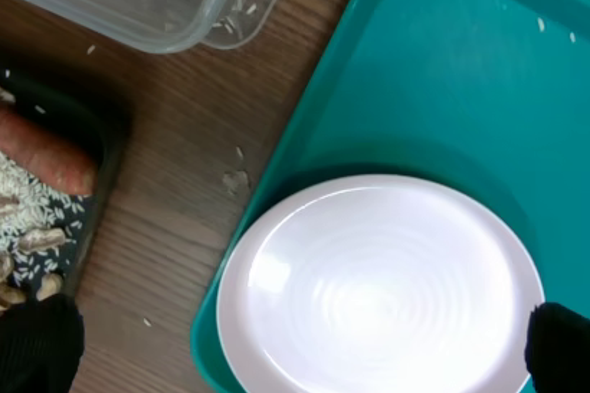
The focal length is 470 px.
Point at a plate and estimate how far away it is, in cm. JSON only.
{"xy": [380, 290], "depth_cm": 28.4}
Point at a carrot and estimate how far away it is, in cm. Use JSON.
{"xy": [41, 151], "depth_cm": 24.7}
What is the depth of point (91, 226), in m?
0.279
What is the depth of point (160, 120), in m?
0.270
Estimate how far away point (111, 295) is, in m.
0.305
